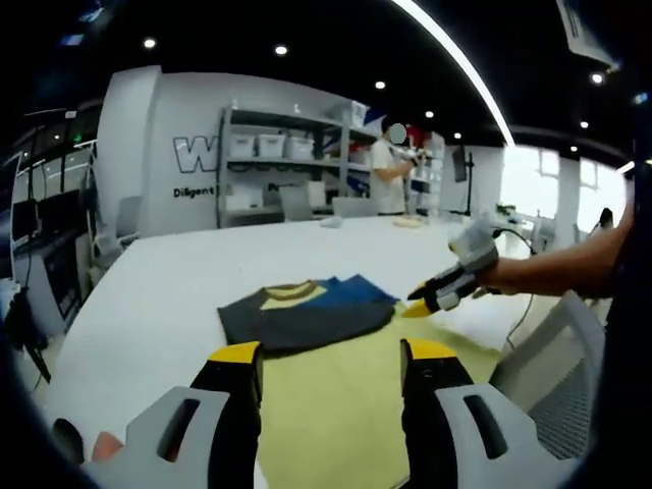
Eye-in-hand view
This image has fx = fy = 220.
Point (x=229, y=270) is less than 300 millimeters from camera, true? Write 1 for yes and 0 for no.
0
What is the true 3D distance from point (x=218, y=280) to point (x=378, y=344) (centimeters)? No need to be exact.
About 41 centimeters, straight-line.
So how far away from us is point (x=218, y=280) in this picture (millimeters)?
I'd say 492 millimeters.
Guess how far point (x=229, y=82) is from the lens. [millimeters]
It's 2049 millimeters away.
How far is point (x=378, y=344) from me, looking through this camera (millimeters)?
About 314 millimeters from the camera.
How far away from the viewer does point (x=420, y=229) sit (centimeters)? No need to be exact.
129 centimeters.
